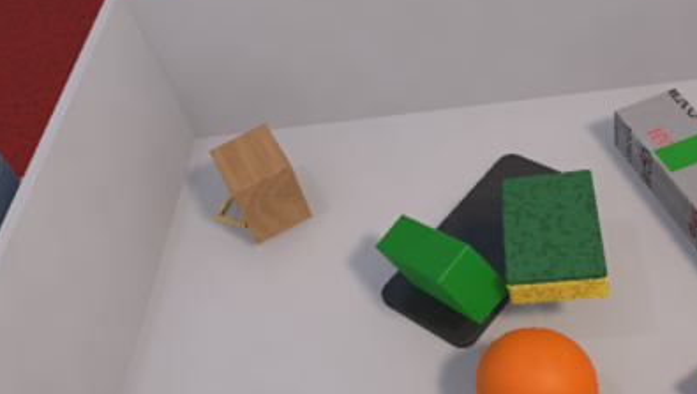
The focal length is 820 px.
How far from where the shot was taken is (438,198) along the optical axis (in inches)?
25.06

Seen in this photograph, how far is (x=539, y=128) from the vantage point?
2.168 ft

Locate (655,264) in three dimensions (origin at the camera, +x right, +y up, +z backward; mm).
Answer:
(201, -44, -557)

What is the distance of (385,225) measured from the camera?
2.071 ft

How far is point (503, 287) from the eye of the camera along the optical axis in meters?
0.512

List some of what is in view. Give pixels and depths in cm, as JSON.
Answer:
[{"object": "block", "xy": [443, 267], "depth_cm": 49.4}, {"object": "sponge", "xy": [553, 239], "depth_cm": 50.3}]

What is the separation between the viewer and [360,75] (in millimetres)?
678

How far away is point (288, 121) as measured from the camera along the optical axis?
2.380 feet

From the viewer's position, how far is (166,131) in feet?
2.274

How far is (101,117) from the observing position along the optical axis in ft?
1.928

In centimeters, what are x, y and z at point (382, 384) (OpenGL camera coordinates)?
(2.1, -12.4, -54.2)
